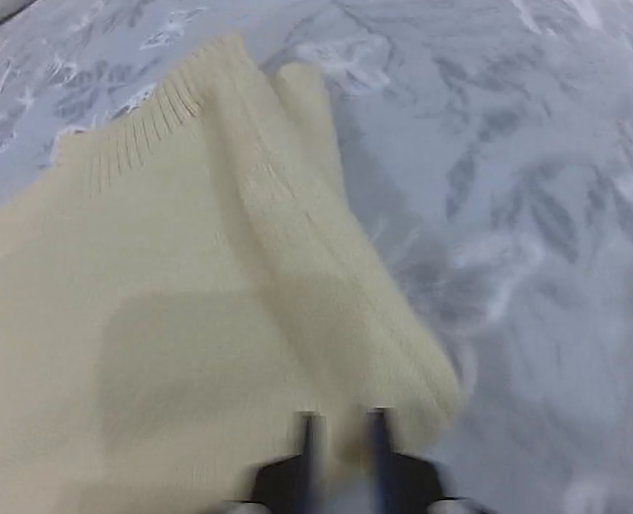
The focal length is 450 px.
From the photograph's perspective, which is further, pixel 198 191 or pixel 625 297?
pixel 198 191

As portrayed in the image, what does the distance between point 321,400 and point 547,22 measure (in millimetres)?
263

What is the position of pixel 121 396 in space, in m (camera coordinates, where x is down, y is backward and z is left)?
(0.062, -0.189, 0.092)

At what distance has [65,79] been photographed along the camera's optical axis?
0.404 m

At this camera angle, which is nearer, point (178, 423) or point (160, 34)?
point (178, 423)

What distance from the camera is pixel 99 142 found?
299mm

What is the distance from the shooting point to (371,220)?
20.3 cm

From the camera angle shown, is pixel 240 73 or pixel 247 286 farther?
pixel 240 73

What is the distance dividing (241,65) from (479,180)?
168 mm

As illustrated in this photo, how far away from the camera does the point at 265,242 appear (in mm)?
197

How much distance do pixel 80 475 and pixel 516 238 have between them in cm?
22.8

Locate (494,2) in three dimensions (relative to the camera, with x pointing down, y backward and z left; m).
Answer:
(-0.178, -0.257, -0.117)

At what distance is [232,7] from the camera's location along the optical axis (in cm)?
34.7

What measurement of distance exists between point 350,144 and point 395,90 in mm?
44

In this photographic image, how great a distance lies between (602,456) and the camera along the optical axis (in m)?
0.128

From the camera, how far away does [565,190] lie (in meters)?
0.181

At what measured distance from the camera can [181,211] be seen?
229 millimetres

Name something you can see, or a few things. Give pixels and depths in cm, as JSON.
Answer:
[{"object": "bedspread", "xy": [591, 189], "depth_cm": 17.7}]
